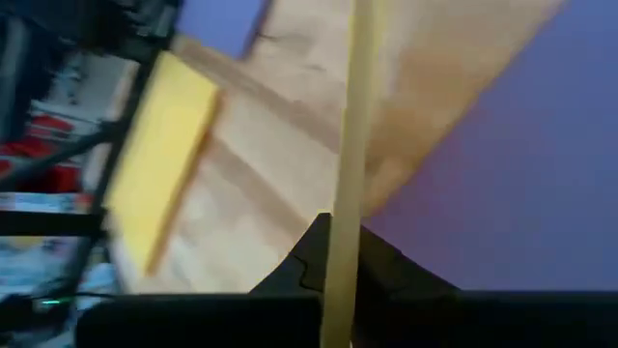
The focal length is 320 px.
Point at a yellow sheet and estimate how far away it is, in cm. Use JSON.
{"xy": [177, 107], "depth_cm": 48.7}
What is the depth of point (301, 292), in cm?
5.7
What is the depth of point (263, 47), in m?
0.38
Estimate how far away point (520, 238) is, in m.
0.19
